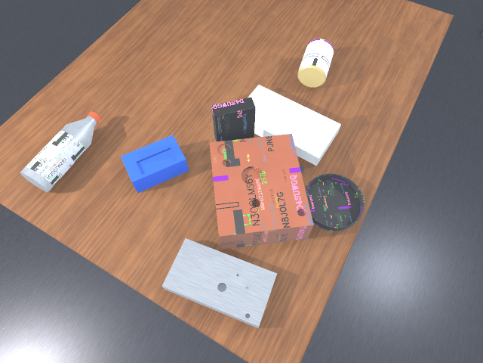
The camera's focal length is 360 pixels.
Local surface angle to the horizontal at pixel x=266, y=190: 0 degrees
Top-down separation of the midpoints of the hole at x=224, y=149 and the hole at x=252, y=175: 3.4 inches
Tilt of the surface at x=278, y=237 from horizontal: 90 degrees
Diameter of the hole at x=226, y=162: 0.7 inches
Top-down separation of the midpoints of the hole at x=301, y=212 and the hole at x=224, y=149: 8.4 inches
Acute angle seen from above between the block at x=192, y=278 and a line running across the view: 21 degrees
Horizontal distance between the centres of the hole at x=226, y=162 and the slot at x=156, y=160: 6.2 inches
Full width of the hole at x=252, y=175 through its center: 1.8 inches
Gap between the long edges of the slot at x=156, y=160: 1.5 inches
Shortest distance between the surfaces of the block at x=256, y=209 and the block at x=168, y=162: 2.2 inches
